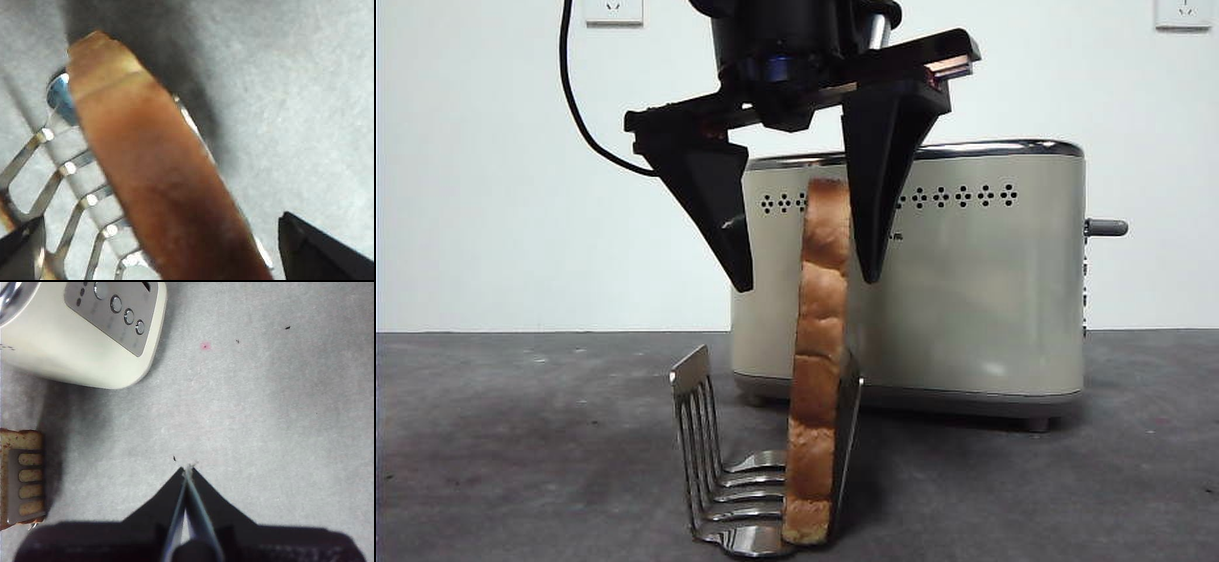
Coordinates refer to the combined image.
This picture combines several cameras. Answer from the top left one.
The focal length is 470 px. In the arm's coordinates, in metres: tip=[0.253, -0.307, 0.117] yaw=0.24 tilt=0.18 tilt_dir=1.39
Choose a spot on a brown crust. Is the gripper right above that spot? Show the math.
Brown crust: pixel (166, 229)
Where the gripper would land: (166, 248)
Offset right in the picture ~ -0.001 m
Offset up in the picture ~ 0.010 m
Picture right, in the arm's axes = (cos(yaw), sin(yaw)) = (cos(0.24), sin(0.24)) = (0.971, 0.238)
Picture up, in the arm's axes = (-sin(yaw), cos(yaw)) = (-0.238, 0.971)
Move = offset right * picture right + offset up * picture up = -0.001 * (0.971, 0.238) + 0.010 * (-0.238, 0.971) = (-0.003, 0.009) m
New position = tip + move = (0.253, -0.307) + (-0.003, 0.009) = (0.250, -0.298) m
Distance to move = sqrt((-0.003)**2 + 0.009**2) = 0.009 m
Lined up (within 0.02 m)? 0.009 < 0.02, so yes
